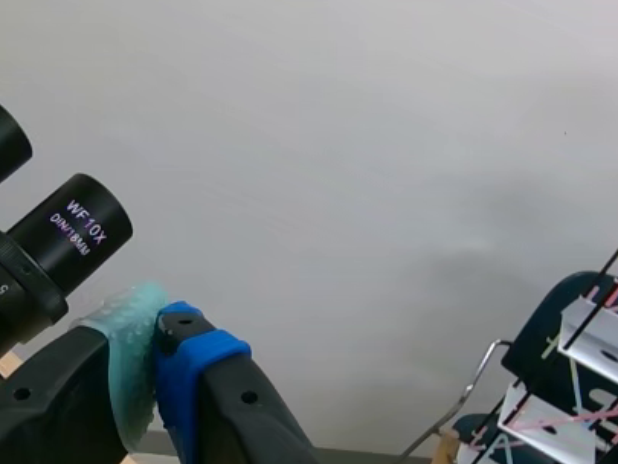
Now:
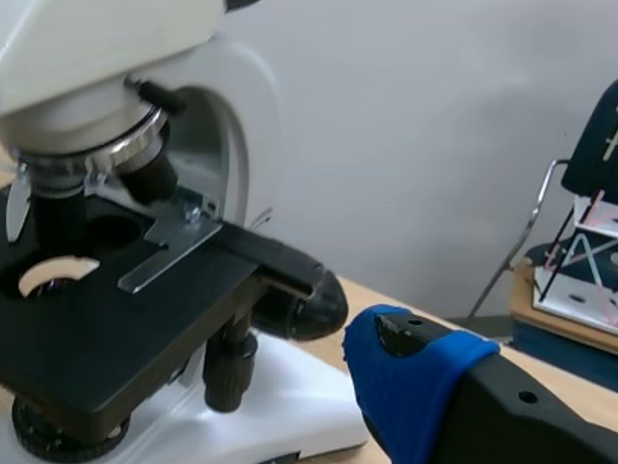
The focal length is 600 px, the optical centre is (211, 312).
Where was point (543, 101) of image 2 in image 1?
[501, 271]
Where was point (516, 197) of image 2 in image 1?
[460, 358]
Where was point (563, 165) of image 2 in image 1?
[505, 346]
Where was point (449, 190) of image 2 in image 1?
[395, 335]
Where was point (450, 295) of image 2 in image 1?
[383, 433]
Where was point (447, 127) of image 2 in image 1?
[401, 276]
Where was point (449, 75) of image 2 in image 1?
[410, 228]
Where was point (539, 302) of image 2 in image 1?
out of view
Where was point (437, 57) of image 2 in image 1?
[400, 208]
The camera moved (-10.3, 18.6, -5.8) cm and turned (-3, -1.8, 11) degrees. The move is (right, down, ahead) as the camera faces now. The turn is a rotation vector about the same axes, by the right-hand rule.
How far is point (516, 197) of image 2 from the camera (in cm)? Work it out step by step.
In image 1: (460, 358)
Lens distortion: small
With the camera's turn undone = (460, 358) rotated by (3, 1.8, -11) degrees = (483, 276)
Disparity in y = 276 - 197 = 79 px
Pixels from centre = 276 - 312 = -36 px
Depth = (focal length * move down - pixels from centre * move ahead) / disparity = (600 * 18.6 - (-36) * (-5.8)) / 79 = (11160 - 208.8) / 79 = 10951.2 / 79 = 138.6 cm
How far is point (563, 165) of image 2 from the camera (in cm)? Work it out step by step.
In image 1: (505, 346)
Lens distortion: small
With the camera's turn undone = (505, 346) rotated by (3, 1.8, -11) degrees = (527, 256)
Disparity in y = 256 - 165 = 91 px
Pixels from centre = 256 - 312 = -56 px
Depth = (focal length * move down - pixels from centre * move ahead) / disparity = (600 * 18.6 - (-56) * (-5.8)) / 91 = (11160 - 324.8) / 91 = 10835.2 / 91 = 119.1 cm
